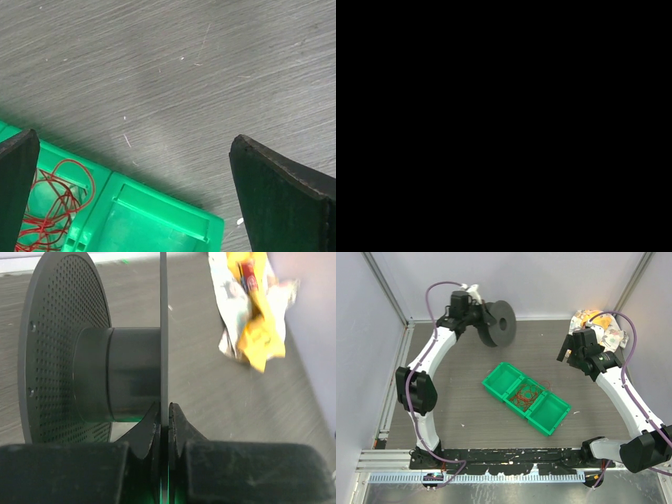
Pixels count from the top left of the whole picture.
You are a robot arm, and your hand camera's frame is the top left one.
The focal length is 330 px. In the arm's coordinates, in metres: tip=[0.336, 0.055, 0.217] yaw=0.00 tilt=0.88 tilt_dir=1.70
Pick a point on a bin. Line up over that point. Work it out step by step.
Bin: at (140, 235)
Where the gripper would land: (166, 117)
Offset right in the picture ≈ -0.029 m
Offset up in the picture ≈ -0.130 m
Picture right, in the arm's axes = (cos(yaw), sin(yaw)) = (cos(0.00), sin(0.00)) = (1.000, 0.000)
Picture up, in the arm's axes = (-sin(yaw), cos(yaw)) = (0.000, 1.000)
Move = offset right * picture right + offset up * picture up = -0.029 * (1.000, 0.000) + (-0.130) * (0.000, 1.000) = (-0.029, -0.130) m
New position = tip + move = (0.336, 0.055) + (-0.029, -0.130) = (0.307, -0.075) m
Distance to move = sqrt((-0.029)^2 + (-0.130)^2) = 0.133 m
Lined up to begin with (within 0.02 m)? 0.133 >= 0.02, so no
